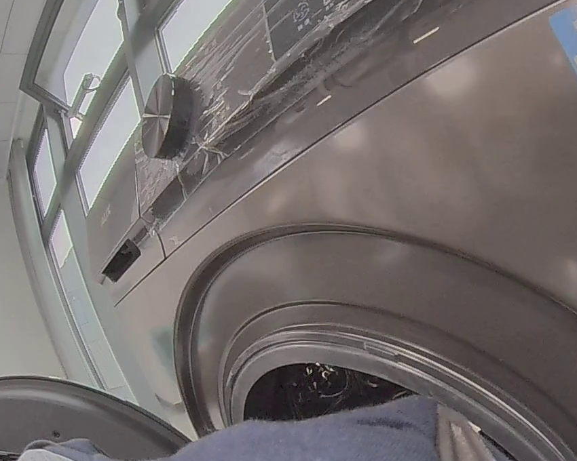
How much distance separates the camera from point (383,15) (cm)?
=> 13.5 centimeters
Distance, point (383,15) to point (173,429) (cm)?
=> 41.9 centimeters
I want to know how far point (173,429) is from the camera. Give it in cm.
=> 36.6 centimeters
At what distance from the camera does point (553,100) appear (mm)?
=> 100 millimeters
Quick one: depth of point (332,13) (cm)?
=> 14.9 centimeters
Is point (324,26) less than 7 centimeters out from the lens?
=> no
